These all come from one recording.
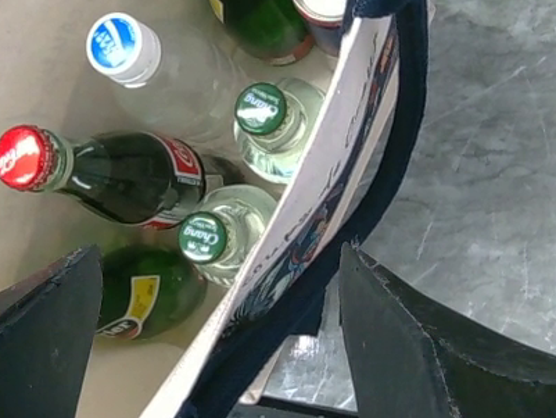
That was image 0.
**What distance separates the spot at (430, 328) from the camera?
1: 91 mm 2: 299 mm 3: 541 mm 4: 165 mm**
1

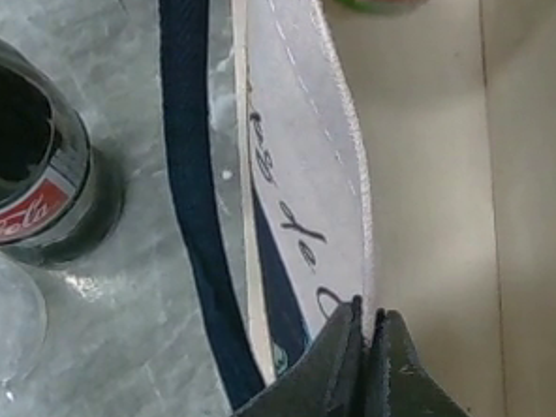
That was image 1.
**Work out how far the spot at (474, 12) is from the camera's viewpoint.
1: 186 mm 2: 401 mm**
2

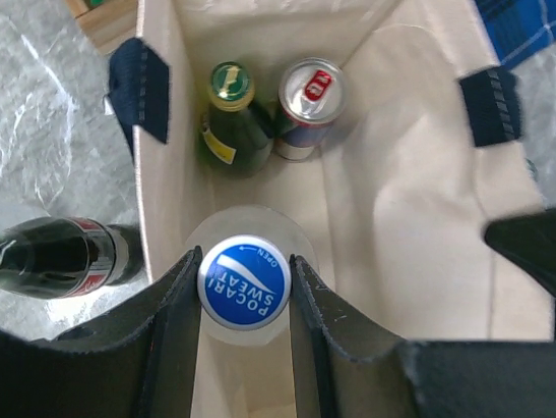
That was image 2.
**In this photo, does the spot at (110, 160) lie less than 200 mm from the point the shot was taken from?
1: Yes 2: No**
2

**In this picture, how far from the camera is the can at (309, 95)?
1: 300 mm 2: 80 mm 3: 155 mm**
1

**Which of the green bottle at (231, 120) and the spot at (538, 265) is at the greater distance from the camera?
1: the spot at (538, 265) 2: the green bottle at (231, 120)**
2

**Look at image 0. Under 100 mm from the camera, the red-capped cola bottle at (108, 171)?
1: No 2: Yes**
1

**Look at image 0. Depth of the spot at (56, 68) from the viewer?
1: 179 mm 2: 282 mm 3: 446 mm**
2

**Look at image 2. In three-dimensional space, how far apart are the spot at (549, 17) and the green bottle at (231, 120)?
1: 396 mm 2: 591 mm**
1

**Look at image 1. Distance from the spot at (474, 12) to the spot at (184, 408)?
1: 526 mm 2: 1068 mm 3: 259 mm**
3

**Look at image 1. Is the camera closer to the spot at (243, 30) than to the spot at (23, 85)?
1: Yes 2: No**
2

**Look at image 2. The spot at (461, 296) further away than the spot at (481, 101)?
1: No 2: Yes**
2

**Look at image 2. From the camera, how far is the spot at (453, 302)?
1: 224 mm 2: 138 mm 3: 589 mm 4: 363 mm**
1

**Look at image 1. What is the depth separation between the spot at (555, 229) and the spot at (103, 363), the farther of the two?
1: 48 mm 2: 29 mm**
1

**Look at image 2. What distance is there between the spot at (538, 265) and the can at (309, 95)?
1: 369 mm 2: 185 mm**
2

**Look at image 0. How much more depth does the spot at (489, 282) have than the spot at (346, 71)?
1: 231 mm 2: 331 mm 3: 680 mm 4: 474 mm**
1

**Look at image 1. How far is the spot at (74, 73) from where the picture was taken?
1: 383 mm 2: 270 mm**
1

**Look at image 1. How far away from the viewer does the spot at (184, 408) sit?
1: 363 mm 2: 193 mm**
1

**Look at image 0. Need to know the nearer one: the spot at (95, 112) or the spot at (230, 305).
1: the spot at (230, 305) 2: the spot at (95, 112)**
1

